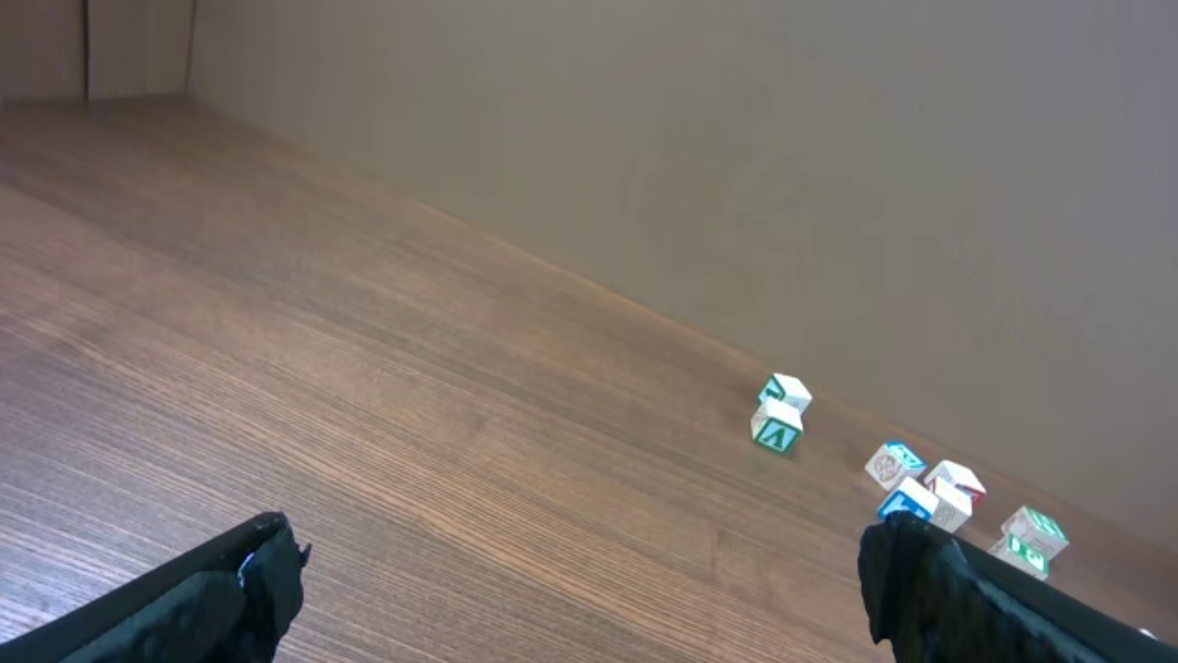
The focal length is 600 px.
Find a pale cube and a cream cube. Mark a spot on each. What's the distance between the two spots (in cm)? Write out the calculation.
Pale cube: pixel (910, 496), depth ≈ 45.7 cm
Cream cube: pixel (783, 389), depth ≈ 53.4 cm
Difference across the image ≈ 10.5 cm
Depth difference = 53.4 - 45.7 = 7.7 cm
Total distance = sqrt(difference across the image^2 + depth difference^2) = sqrt(10.5^2 + 7.7^2) = 13.0 cm
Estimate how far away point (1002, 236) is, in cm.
54.2
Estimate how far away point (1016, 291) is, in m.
0.560
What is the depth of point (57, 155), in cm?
44.6
